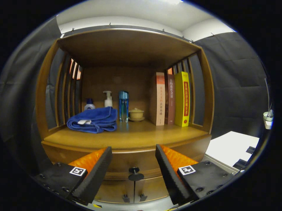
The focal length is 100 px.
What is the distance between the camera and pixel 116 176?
0.182 metres

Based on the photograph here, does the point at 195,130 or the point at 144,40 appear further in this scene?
the point at 195,130

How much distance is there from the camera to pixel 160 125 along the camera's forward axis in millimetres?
432

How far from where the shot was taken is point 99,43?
26.6cm

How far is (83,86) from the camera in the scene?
505mm

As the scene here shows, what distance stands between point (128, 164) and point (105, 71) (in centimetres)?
57.3

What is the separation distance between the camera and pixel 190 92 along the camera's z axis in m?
0.408

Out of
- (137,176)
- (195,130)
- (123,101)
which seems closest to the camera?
(137,176)

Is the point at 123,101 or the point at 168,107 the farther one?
the point at 123,101

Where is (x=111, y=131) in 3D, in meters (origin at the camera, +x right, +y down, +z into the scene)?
(-0.106, 0.109, 0.323)

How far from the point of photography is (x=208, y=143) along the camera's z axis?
258 millimetres

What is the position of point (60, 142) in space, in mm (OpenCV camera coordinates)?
(-224, 117, 177)

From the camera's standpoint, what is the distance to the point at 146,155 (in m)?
0.199

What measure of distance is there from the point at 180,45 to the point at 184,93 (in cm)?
24.5

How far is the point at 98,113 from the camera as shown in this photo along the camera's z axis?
0.347m

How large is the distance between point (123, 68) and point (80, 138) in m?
0.512

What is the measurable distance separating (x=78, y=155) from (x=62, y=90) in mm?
294
